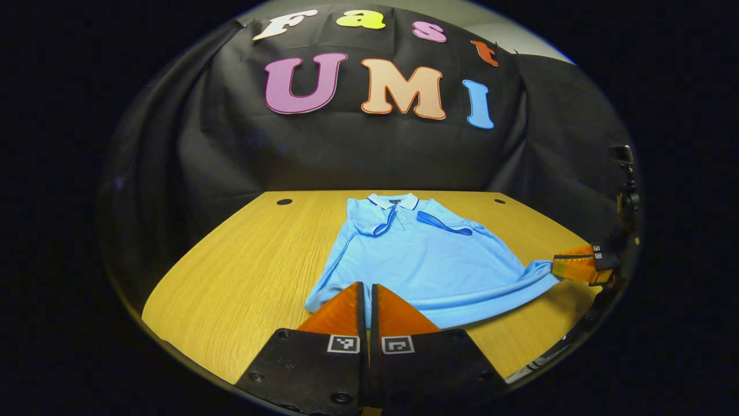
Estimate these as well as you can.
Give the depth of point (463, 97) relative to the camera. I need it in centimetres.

55 cm.

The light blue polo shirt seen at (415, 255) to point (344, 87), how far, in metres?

0.63 m.

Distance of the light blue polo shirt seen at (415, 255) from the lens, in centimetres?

31 cm.

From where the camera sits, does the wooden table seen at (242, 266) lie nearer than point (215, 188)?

Yes.

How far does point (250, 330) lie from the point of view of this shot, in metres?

0.14 m.

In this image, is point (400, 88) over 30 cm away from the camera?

Yes.

